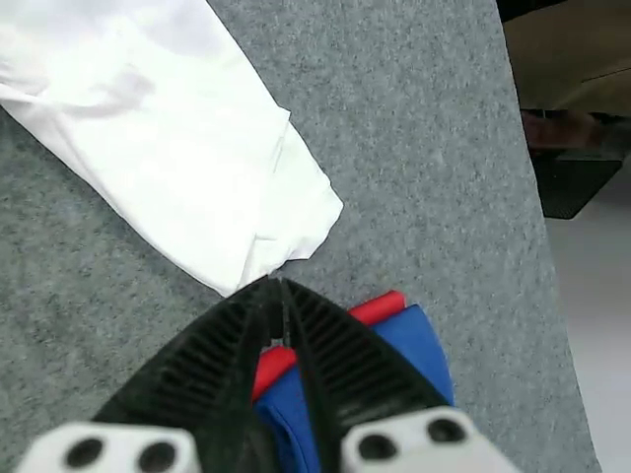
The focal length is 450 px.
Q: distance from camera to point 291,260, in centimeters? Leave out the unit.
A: 30.9
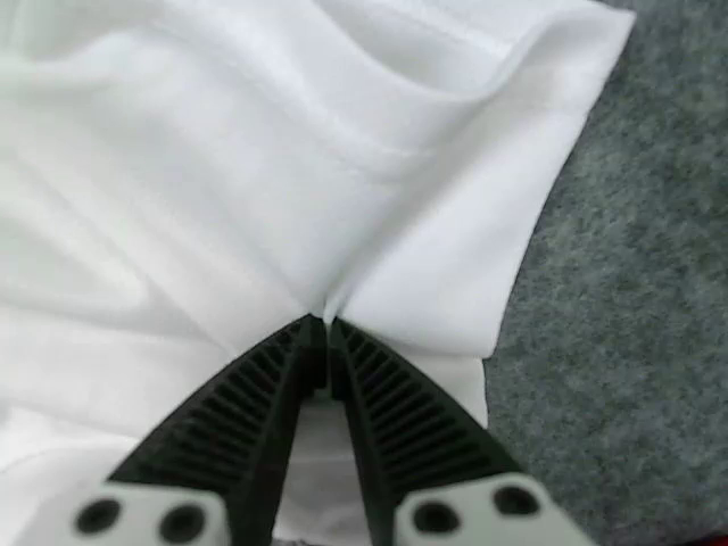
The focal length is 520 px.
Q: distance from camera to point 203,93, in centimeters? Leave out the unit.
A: 10.1
